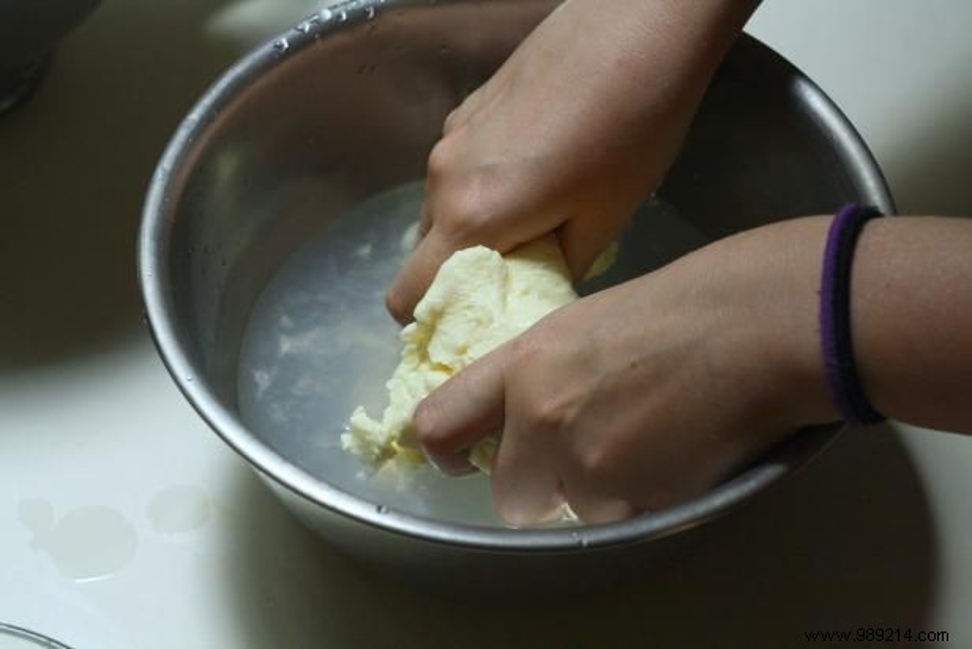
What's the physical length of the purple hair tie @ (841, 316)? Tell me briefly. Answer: Maybe 5.9 cm.
